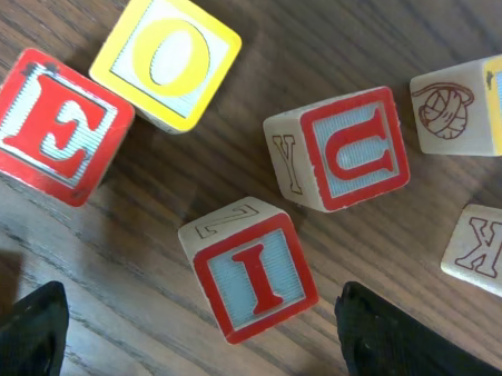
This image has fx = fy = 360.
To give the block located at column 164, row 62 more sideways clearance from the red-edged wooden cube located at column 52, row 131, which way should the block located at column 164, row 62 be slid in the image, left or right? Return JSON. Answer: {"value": "right"}
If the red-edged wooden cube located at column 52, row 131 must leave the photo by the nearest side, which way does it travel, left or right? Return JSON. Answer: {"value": "left"}
